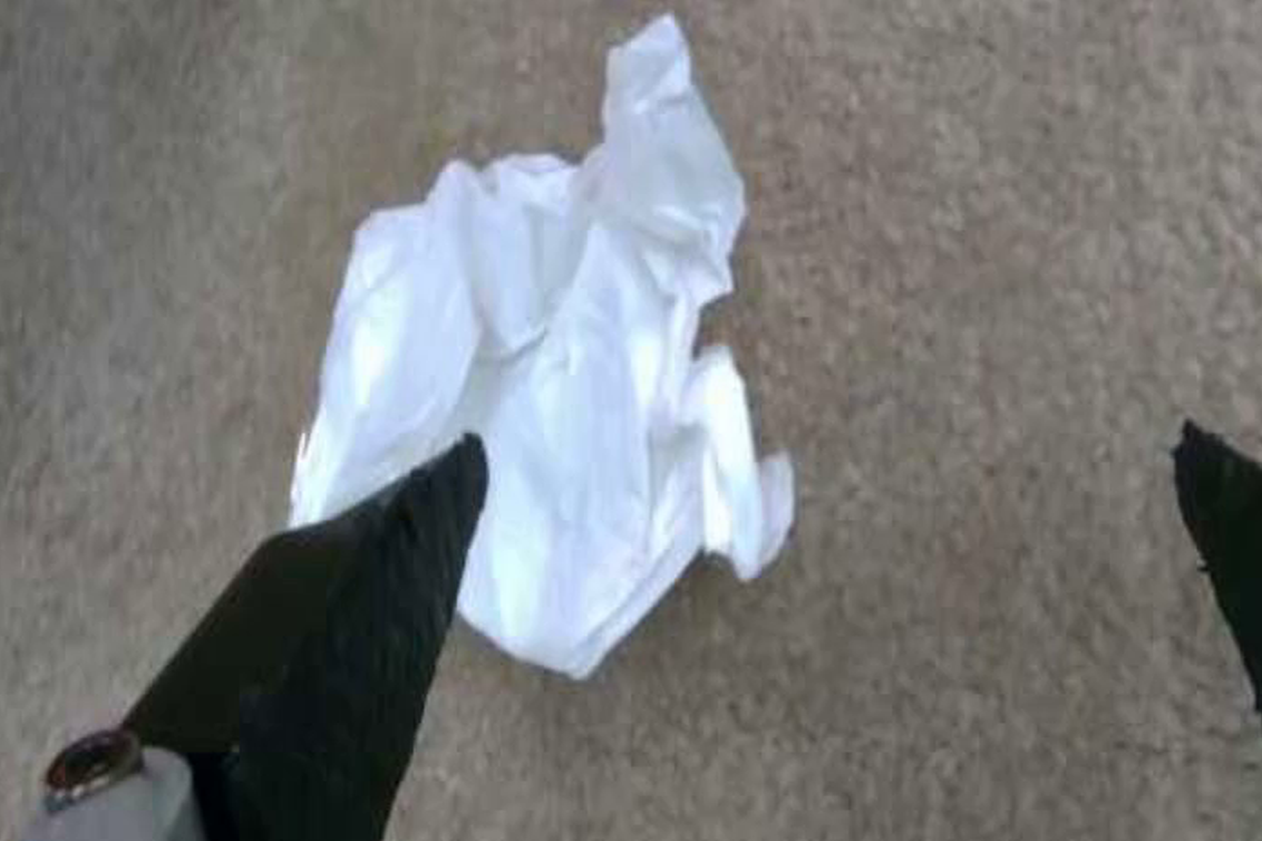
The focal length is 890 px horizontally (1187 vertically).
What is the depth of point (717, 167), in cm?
13.5
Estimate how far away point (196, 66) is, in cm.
21.9
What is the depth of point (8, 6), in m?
0.247
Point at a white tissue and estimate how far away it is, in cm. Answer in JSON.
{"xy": [517, 310], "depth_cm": 15.6}
